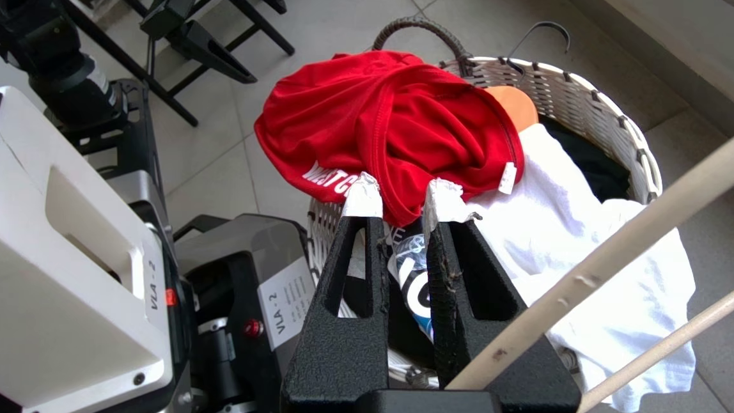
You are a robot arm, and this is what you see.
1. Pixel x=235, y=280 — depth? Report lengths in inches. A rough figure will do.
26 in
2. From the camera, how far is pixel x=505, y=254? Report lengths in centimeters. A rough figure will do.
36 cm
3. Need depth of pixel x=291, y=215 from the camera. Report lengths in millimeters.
1025 mm
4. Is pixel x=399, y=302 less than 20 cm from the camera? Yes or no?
No
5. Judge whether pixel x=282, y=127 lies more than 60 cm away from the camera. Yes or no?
No
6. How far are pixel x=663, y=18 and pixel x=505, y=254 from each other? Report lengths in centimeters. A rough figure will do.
49 cm
